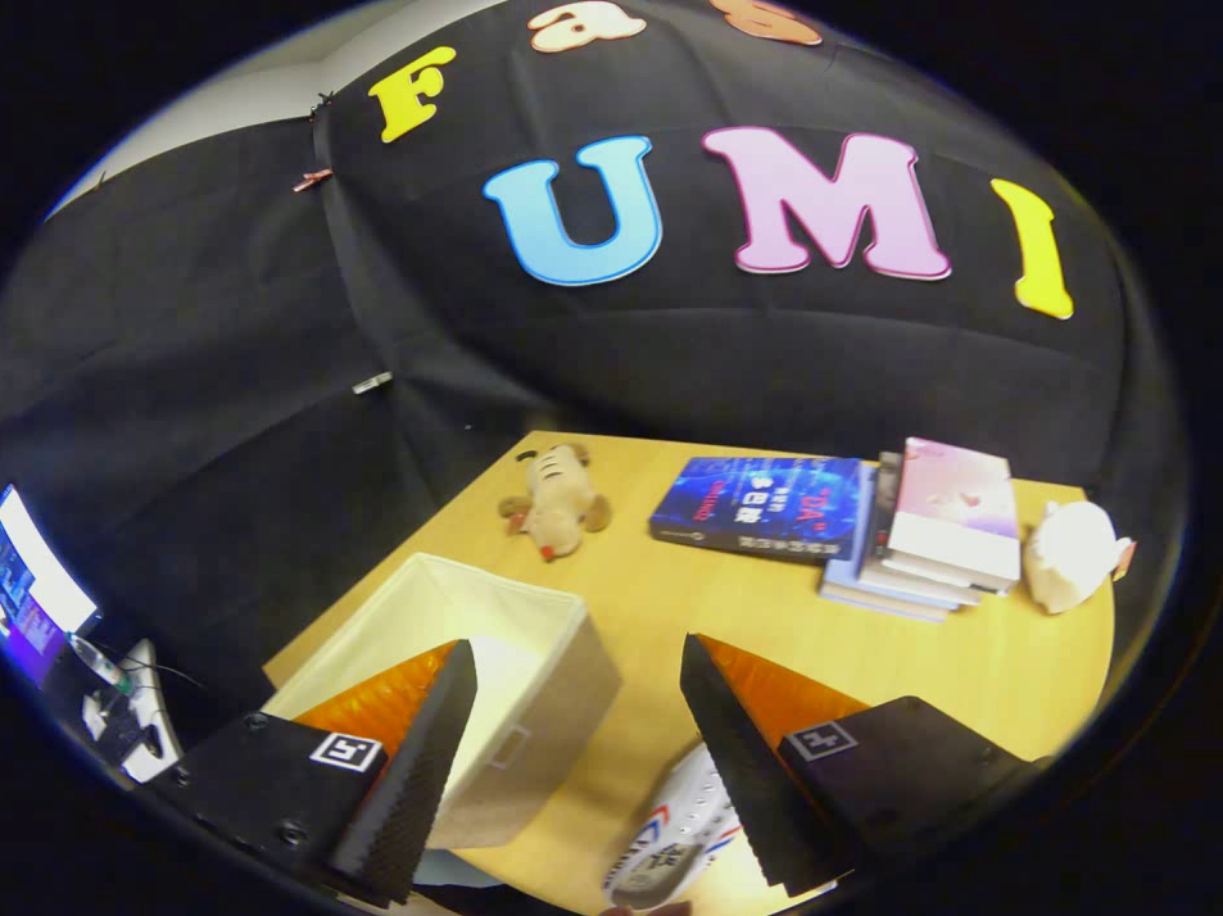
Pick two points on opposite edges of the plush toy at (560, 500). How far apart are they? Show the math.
True span ≈ 13.9 cm
Edge pixels: (510, 523), (592, 486)
Apparent span = √((592 − 510)² + (523 − 486)²) = 90 px
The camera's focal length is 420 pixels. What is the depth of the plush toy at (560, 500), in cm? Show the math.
Distance = focal length × true span ÷ apparent span = 420 × 13.9 ÷ 90 = 64.9 cm
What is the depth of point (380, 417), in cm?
105.6
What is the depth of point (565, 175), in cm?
57.6
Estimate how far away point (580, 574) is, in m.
0.552
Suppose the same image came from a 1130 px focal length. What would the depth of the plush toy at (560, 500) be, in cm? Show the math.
Distance = focal length × true span ÷ apparent span = 1130 × 13.9 ÷ 90 = 174.5 cm
